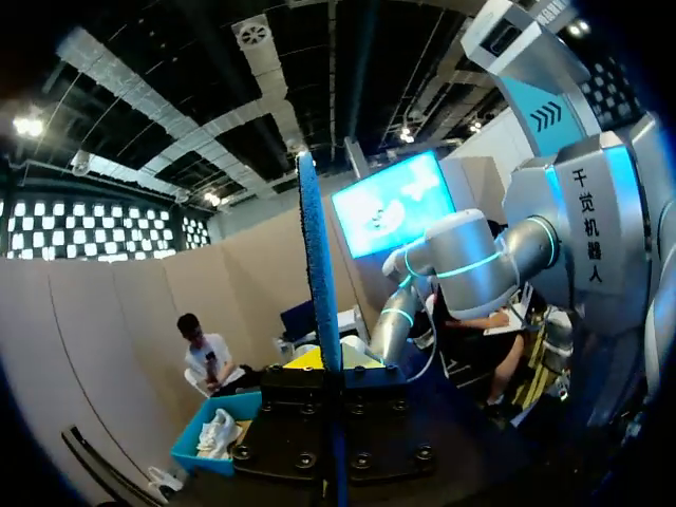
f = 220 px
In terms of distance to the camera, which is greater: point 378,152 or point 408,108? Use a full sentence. Between point 378,152 and point 408,108, the one lying at greater depth is point 378,152.
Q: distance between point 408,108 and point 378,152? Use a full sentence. The distance separating point 408,108 and point 378,152 is roughly 1.87 meters.
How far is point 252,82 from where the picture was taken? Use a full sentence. The distance from the camera to point 252,82 is 3.00 meters.
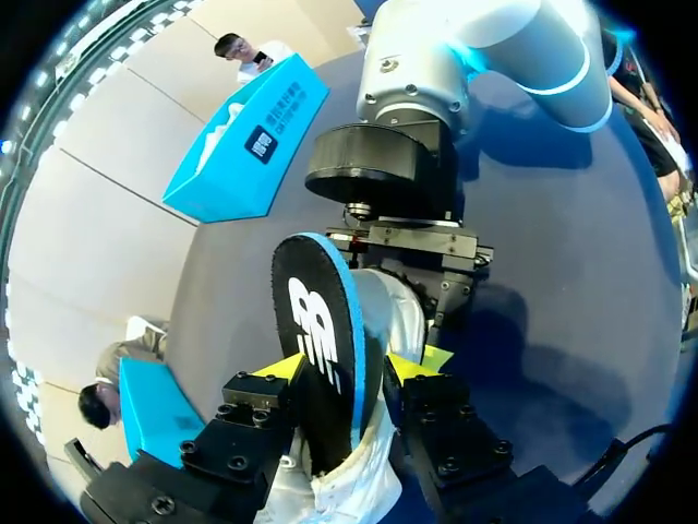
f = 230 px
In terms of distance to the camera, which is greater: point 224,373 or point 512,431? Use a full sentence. Between point 224,373 and point 512,431, the one lying at greater depth is point 224,373.
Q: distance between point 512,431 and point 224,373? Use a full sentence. The distance separating point 512,431 and point 224,373 is roughly 0.39 meters.
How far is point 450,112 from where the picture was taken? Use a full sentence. The distance from the camera to point 450,112 is 0.13 meters.
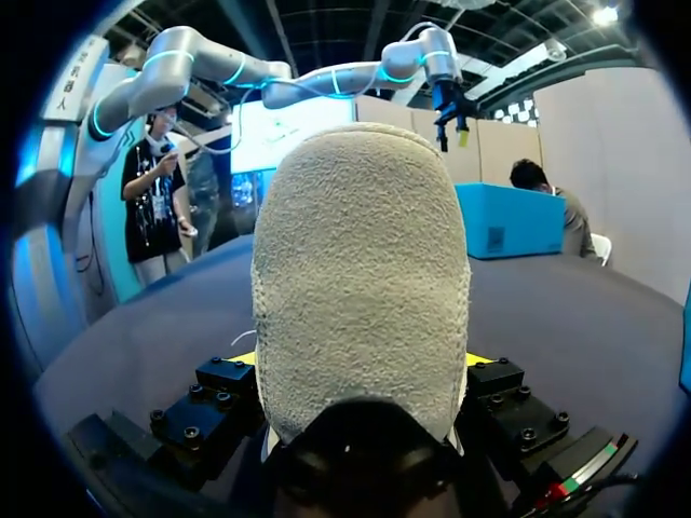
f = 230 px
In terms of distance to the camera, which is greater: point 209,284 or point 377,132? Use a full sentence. Between point 209,284 and point 377,132, the one lying at greater depth is point 209,284.
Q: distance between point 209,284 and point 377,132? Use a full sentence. The distance separating point 209,284 and point 377,132 is roughly 0.36 meters.
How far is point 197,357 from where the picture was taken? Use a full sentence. The distance from the camera to point 197,357 is 0.14 meters.
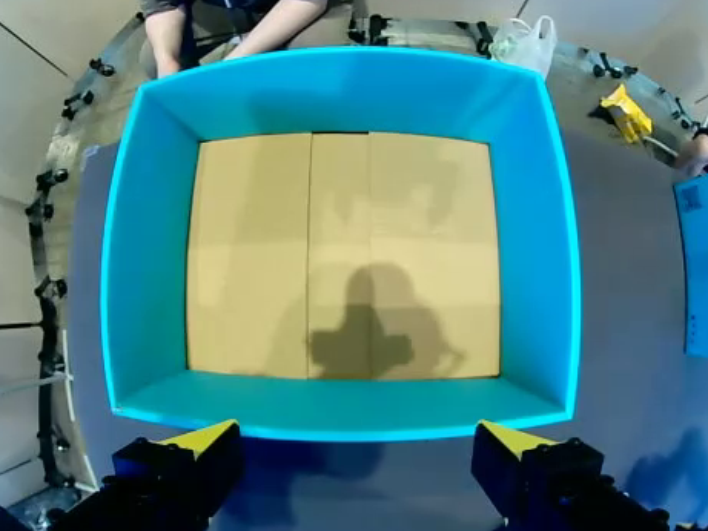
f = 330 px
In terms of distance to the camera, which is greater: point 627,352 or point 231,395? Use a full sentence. Between point 627,352 and point 231,395, the one lying at greater depth is point 627,352.
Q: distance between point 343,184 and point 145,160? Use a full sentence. The distance separating point 343,184 and point 145,160 is roughly 0.21 meters.
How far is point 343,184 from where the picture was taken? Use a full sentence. The distance from the camera to point 343,184 is 0.35 meters.
